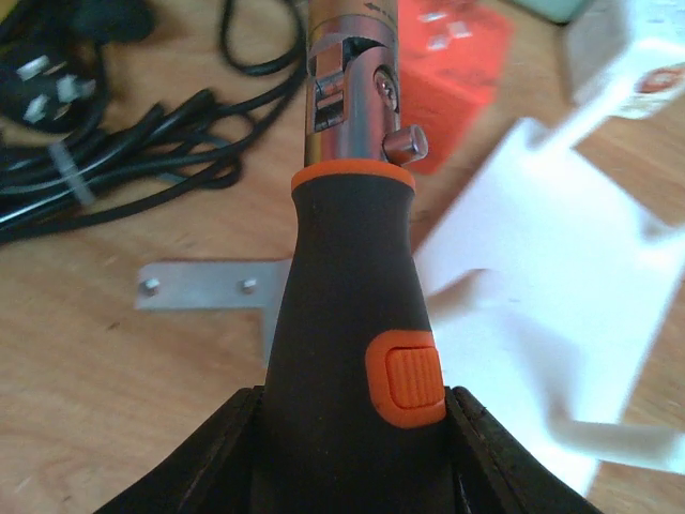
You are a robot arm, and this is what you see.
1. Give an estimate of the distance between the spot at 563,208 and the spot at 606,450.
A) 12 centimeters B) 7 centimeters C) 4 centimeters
A
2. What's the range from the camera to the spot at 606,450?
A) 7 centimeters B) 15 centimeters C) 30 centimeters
B
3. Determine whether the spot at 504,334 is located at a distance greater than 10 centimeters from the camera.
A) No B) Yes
B
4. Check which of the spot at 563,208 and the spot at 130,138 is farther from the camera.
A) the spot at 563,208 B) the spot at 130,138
A
